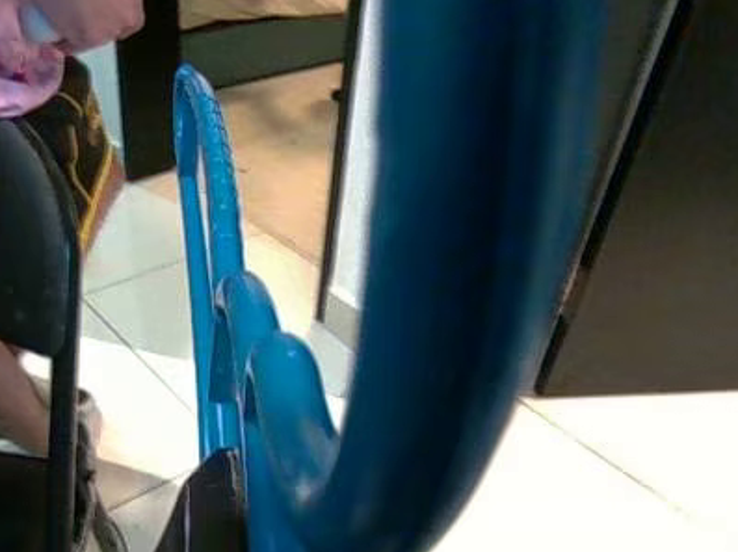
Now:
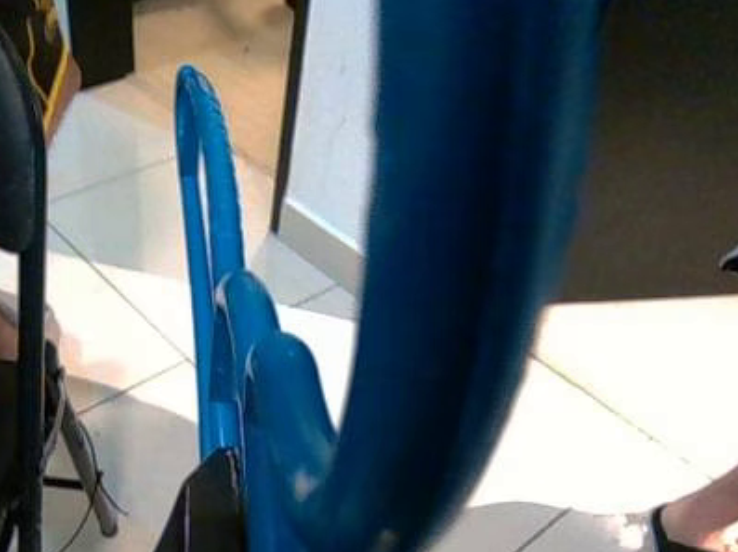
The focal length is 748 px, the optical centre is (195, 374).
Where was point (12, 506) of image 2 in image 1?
out of view
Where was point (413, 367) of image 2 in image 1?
on the gripper
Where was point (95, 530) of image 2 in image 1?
out of view
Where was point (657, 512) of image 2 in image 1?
out of view
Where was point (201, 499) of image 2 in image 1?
on the gripper
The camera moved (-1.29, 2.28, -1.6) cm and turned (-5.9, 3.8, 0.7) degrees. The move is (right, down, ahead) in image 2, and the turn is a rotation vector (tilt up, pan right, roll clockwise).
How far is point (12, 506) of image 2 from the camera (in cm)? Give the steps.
Match in image 1: out of view, so can't triangulate
Estimated depth ≈ 64.7 cm
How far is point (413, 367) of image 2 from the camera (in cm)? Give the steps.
Match in image 1: it moves with the camera, so can't triangulate
Estimated depth ≈ 5.4 cm
